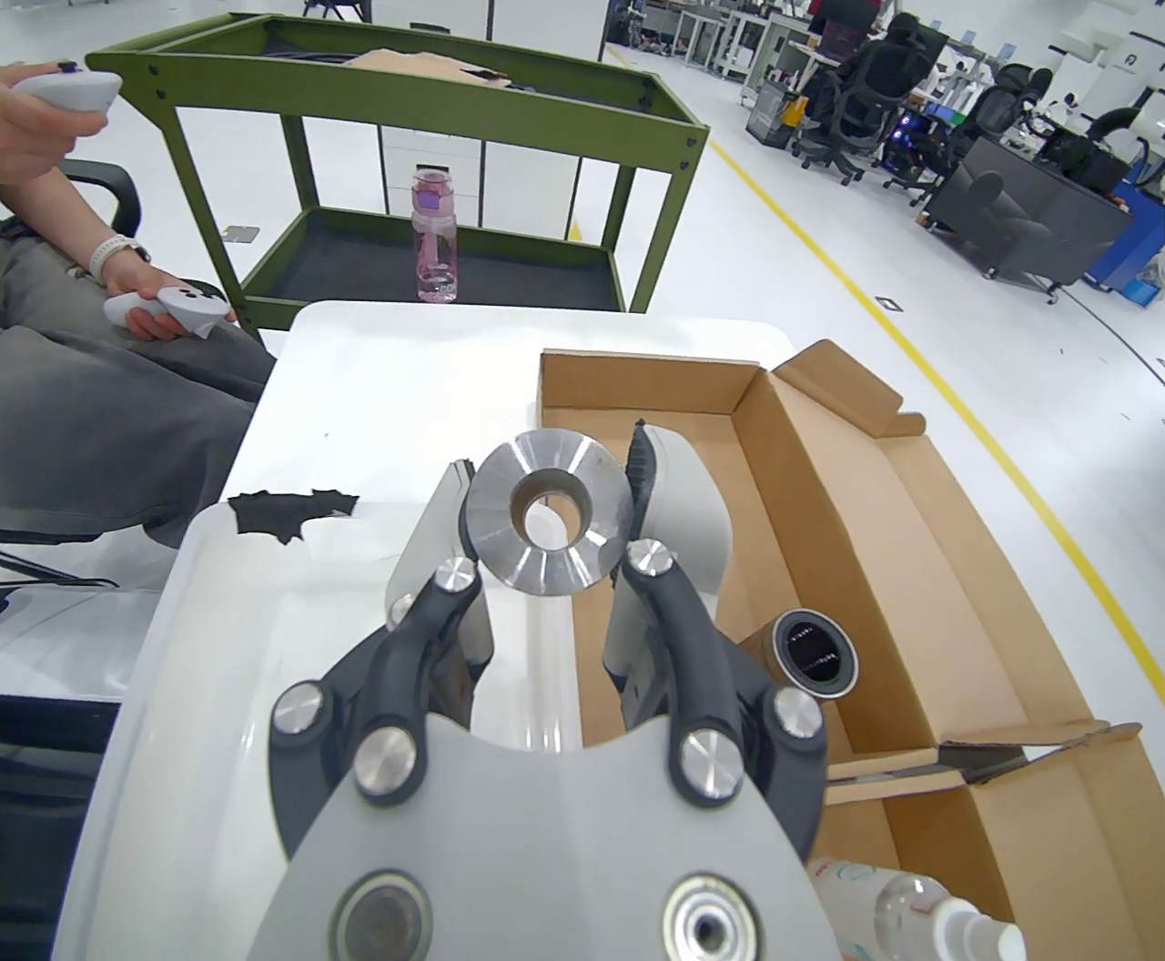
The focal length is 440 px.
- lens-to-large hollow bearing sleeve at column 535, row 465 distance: 111 millimeters
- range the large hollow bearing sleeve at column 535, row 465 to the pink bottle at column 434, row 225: 761 millimeters
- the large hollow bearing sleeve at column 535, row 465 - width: 41 millimeters
